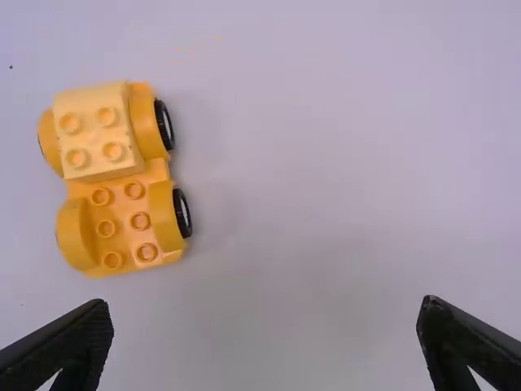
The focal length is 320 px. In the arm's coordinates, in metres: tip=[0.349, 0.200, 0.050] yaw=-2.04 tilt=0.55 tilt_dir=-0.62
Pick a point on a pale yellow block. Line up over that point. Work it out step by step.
Pale yellow block: at (96, 140)
Going straight down, the gripper lands at: (250, 274)
Offset right in the image: about -0.071 m
Offset up in the image: about 0.066 m
Image right, in the arm's axes = (cos(yaw), sin(yaw)) = (cos(-2.04), sin(-2.04)) = (-0.452, -0.892)
Image up, in the arm's axes = (-sin(yaw), cos(yaw)) = (0.892, -0.452)
Move = offset right * image right + offset up * image up = -0.071 * (-0.452, -0.892) + 0.066 * (0.892, -0.452) = (0.091, 0.034) m
Target = tip + move = (0.349, 0.200) + (0.091, 0.034) = (0.440, 0.234) m
Length of the move = sqrt(0.091^2 + 0.034^2) = 0.097 m
Lined up before the move (within 0.02 m)? 0.097 >= 0.02, so no
